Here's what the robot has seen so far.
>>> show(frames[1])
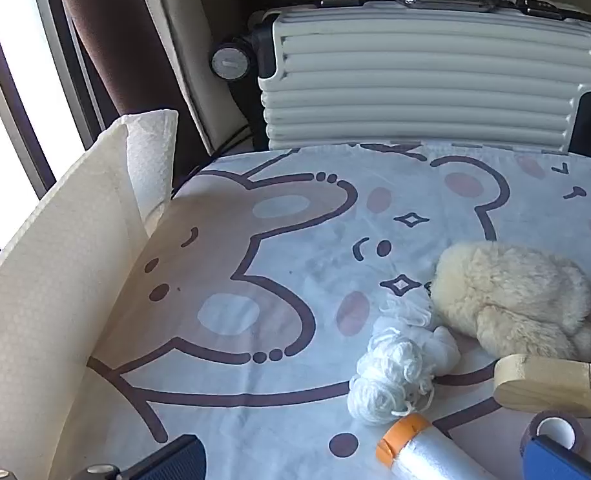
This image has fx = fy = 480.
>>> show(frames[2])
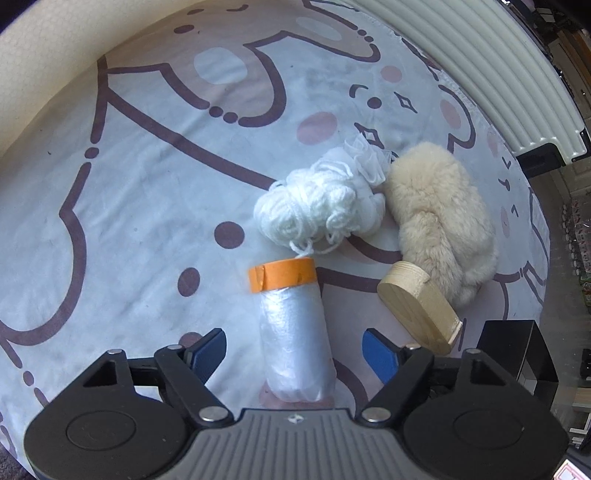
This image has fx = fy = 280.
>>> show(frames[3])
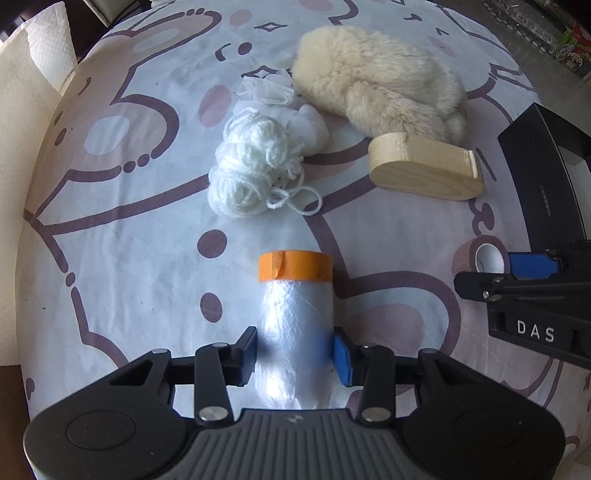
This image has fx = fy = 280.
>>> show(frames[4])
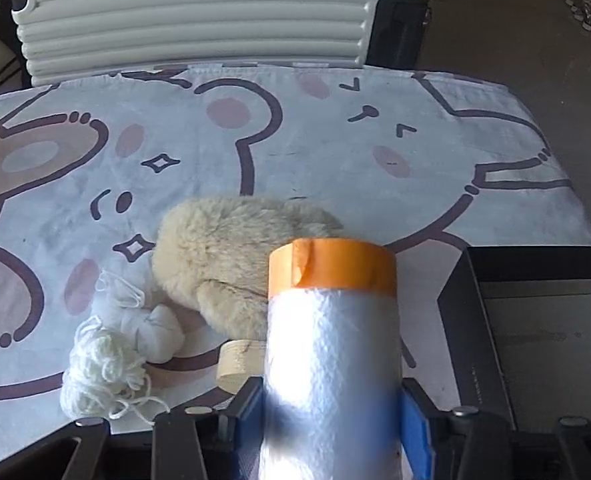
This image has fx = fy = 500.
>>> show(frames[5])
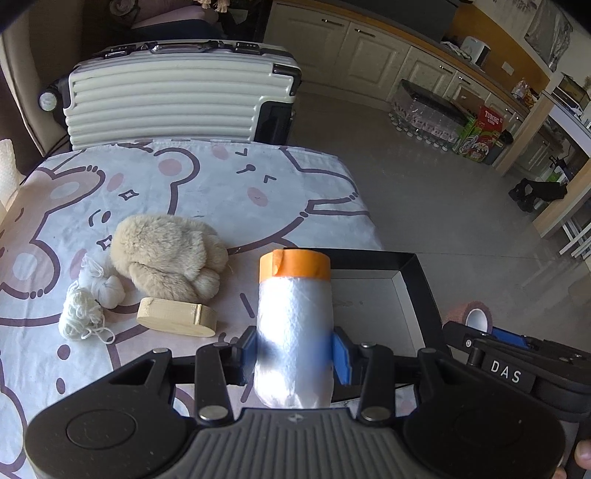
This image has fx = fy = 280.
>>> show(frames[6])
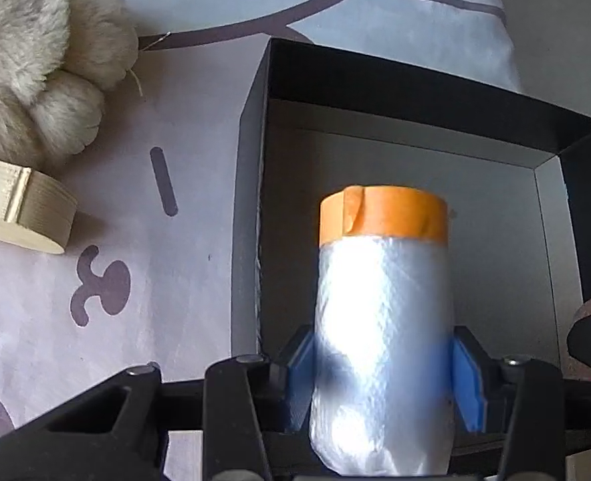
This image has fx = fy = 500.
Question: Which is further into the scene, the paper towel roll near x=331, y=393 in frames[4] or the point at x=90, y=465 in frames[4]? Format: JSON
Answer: {"result": "paper towel roll near x=331, y=393 in frames[4]"}

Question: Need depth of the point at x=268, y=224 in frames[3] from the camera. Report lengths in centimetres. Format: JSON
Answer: {"result_cm": 18.7}

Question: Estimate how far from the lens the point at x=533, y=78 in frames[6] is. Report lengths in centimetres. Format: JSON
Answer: {"result_cm": 58.2}

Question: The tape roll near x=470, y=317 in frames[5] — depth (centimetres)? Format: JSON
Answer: {"result_cm": 19.0}

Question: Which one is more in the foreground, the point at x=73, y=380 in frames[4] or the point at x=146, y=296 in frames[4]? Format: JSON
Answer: {"result": "point at x=73, y=380 in frames[4]"}

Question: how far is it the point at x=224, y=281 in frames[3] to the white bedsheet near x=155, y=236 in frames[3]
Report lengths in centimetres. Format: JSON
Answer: {"result_cm": 6.6}

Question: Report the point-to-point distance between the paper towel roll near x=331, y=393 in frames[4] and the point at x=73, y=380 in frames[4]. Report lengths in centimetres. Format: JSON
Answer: {"result_cm": 22.4}

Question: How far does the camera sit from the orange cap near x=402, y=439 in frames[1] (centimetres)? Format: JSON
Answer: {"result_cm": 28.7}

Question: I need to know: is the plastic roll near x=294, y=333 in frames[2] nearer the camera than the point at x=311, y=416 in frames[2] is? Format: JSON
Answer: {"result": false}

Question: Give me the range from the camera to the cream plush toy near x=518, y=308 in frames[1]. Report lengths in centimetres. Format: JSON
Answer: {"result_cm": 33.3}

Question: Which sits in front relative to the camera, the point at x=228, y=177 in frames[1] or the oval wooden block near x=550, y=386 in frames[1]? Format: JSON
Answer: {"result": "oval wooden block near x=550, y=386 in frames[1]"}

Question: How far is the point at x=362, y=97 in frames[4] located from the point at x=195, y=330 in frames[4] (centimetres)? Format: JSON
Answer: {"result_cm": 32.4}

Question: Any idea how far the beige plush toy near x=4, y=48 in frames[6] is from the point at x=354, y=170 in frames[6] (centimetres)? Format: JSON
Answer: {"result_cm": 18.6}

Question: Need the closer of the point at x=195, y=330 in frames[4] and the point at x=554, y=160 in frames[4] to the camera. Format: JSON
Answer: {"result": "point at x=195, y=330 in frames[4]"}

